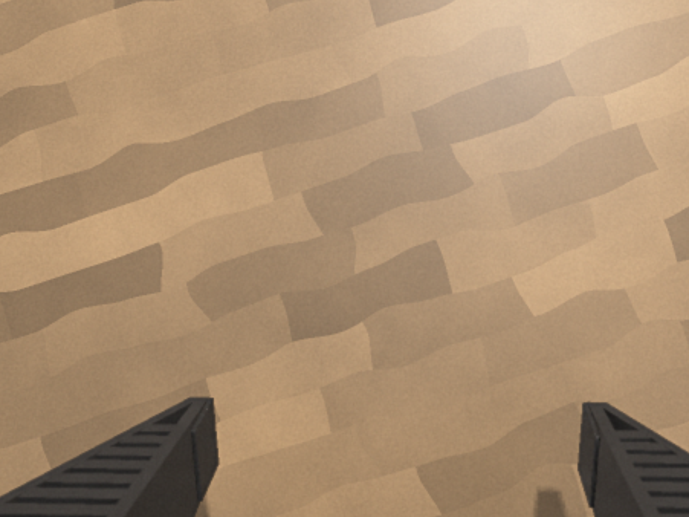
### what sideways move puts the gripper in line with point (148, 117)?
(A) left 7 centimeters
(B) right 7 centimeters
A

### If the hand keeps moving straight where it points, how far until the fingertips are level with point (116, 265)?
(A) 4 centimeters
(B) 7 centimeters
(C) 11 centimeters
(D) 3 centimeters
A

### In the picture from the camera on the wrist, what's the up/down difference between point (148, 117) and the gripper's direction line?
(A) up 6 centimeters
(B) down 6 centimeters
A

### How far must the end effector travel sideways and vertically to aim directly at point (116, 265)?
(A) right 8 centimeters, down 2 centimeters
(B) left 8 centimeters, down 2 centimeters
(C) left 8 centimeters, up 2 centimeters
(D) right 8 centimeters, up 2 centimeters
C

